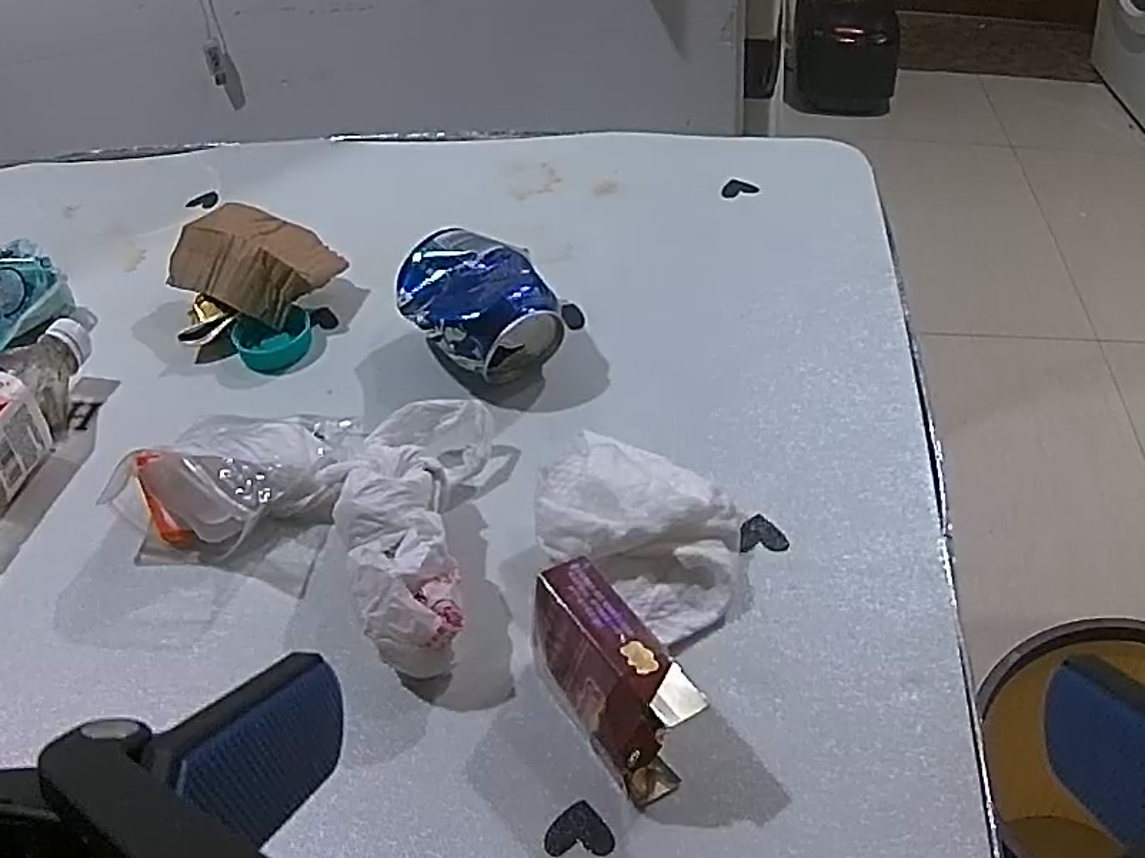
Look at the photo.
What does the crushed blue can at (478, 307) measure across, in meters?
0.08
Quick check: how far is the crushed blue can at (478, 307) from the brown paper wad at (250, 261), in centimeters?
17
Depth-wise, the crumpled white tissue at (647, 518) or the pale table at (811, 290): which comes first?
crumpled white tissue
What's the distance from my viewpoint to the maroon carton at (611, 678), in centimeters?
39
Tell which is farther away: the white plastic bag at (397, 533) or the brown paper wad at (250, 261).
brown paper wad
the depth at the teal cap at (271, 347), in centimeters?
63
